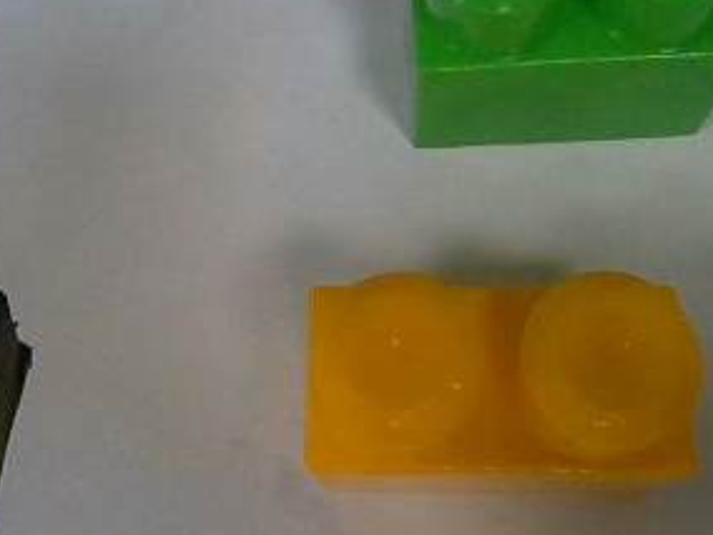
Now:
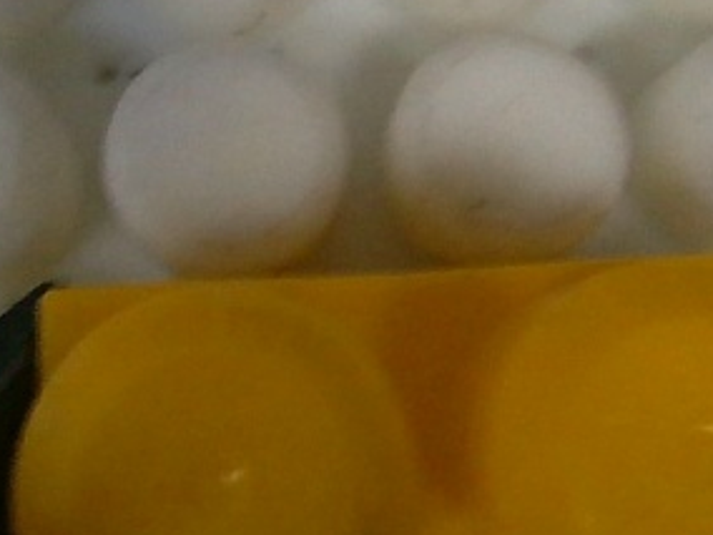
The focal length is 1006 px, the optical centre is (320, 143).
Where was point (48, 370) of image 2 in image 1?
on the gripper
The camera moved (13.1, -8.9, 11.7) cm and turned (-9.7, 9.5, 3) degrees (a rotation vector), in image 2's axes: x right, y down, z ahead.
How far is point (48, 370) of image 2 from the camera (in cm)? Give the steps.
Same point in image 1: it moves with the camera, so can't triangulate
Estimated depth ≈ 8.1 cm
